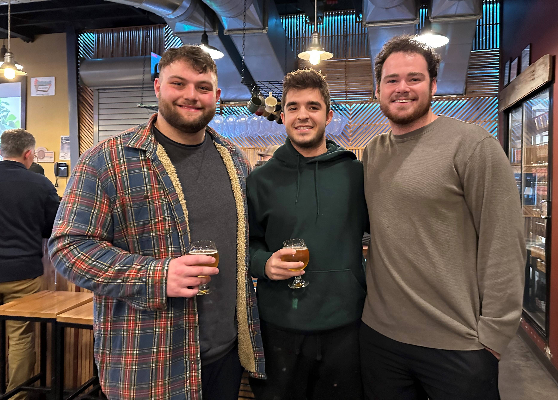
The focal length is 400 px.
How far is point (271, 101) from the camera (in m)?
5.129
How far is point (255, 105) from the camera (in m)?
4.961
